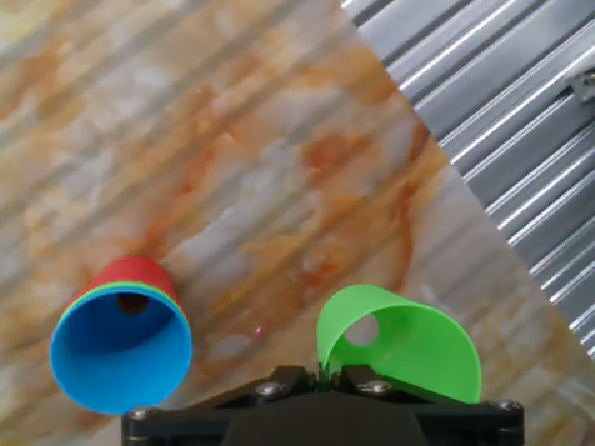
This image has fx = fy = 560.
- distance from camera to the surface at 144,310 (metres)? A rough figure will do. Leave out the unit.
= 0.43
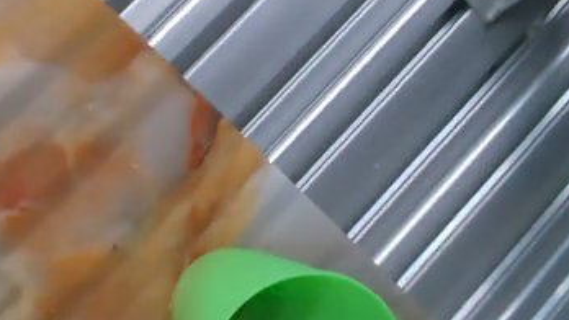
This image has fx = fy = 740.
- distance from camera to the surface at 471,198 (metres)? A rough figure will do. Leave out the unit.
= 0.40
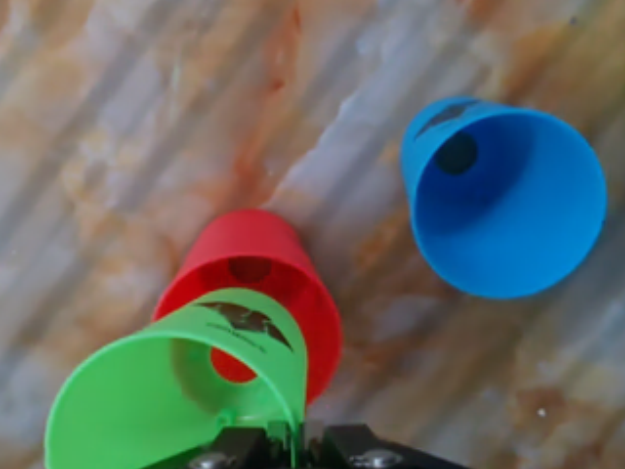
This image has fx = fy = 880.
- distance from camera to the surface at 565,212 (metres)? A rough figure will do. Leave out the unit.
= 0.36
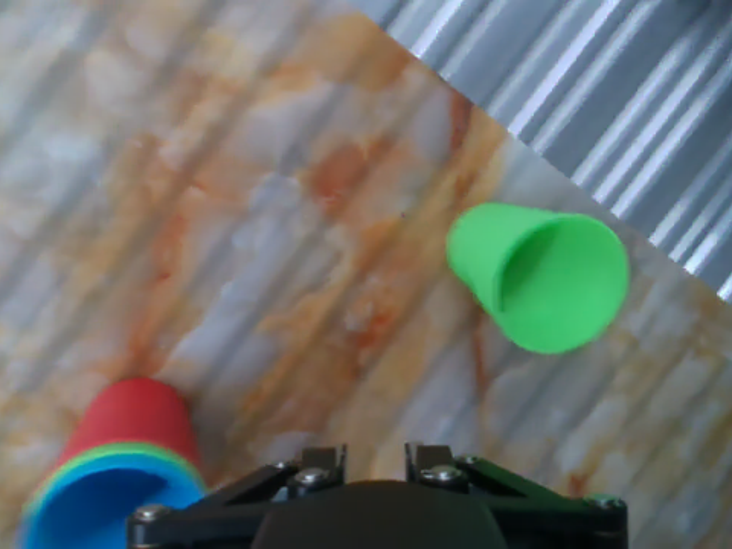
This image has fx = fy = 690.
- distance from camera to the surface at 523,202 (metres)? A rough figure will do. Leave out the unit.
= 0.43
